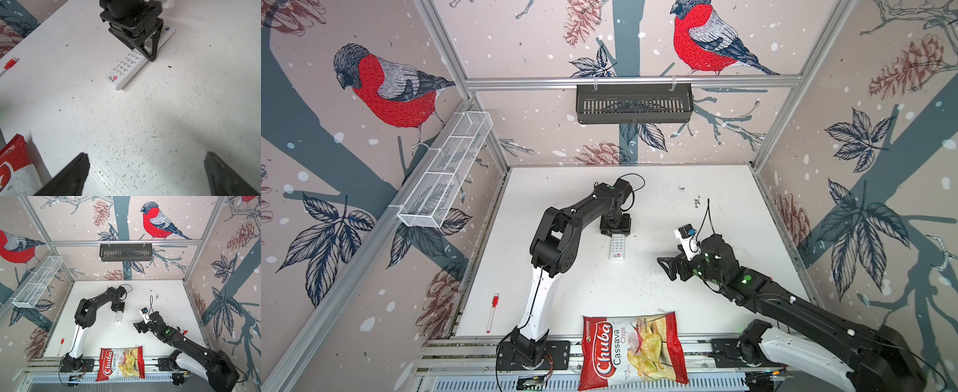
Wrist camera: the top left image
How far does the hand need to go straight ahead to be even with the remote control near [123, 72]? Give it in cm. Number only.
18.5

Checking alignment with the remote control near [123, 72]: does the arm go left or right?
left

